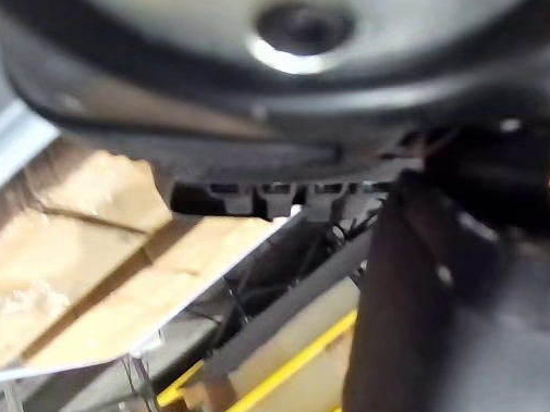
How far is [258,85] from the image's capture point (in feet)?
0.17

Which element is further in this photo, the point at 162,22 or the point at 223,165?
the point at 223,165

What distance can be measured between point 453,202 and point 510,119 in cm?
1.7

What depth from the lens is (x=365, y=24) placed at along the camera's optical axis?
0.04 m

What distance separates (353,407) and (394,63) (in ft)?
0.24

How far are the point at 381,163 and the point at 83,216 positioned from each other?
35.0 centimetres

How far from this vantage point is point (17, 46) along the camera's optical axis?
5.0cm

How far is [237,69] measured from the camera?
0.163ft

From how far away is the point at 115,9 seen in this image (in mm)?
47

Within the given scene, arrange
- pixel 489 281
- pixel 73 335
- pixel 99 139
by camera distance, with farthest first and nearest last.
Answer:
pixel 73 335, pixel 99 139, pixel 489 281

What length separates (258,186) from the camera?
105 millimetres

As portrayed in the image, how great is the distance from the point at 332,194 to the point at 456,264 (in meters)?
0.07

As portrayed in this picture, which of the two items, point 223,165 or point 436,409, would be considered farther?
point 223,165

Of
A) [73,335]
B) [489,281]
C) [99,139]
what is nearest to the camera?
[489,281]

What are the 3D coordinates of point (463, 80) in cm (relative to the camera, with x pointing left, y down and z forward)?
(-2.7, -1.8, 4.6)

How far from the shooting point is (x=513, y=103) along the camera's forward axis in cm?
4.8

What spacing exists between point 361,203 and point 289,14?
8.3 cm

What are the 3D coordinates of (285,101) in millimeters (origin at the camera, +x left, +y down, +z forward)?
(-2, -16, 51)

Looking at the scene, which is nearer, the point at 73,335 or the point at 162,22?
the point at 162,22

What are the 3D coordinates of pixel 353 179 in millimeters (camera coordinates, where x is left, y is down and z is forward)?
(-22, -7, 88)

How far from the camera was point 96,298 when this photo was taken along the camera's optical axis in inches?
17.59

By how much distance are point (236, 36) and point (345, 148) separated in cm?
2.7

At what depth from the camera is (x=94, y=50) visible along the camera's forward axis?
1.93 inches
